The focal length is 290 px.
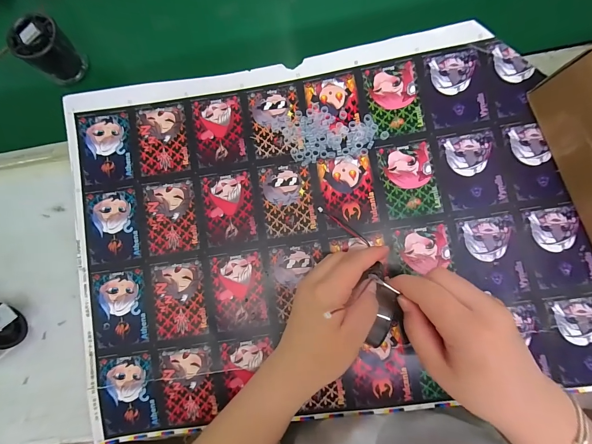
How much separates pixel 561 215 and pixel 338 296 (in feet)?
0.855

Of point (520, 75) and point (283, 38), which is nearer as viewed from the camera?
point (520, 75)

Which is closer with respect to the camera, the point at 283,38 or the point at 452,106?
the point at 452,106

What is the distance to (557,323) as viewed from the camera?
0.973ft

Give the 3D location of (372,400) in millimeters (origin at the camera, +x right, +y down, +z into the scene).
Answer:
(76, 182, 293)

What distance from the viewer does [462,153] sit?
12.70 inches

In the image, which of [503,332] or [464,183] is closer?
[503,332]

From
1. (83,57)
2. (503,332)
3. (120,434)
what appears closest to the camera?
(503,332)

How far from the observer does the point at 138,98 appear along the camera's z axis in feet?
1.080

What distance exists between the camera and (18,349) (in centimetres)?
29.9

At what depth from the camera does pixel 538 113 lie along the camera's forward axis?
31.6 cm

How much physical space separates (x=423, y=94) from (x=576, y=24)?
0.281 meters

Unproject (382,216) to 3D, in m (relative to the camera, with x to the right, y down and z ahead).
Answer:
(0.092, -0.005, 0.317)

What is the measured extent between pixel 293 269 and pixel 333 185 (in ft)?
0.339

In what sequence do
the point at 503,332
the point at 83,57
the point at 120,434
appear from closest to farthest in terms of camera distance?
the point at 503,332, the point at 120,434, the point at 83,57

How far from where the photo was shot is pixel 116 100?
12.79 inches

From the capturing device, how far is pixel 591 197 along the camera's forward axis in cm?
29.4

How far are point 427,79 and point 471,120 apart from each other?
0.065 metres

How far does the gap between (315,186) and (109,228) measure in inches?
9.39

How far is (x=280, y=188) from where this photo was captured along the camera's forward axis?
325 millimetres

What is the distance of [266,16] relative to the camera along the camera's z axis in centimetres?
40.1

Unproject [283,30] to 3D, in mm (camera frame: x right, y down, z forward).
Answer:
(-19, -269, 412)

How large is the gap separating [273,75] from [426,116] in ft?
0.591
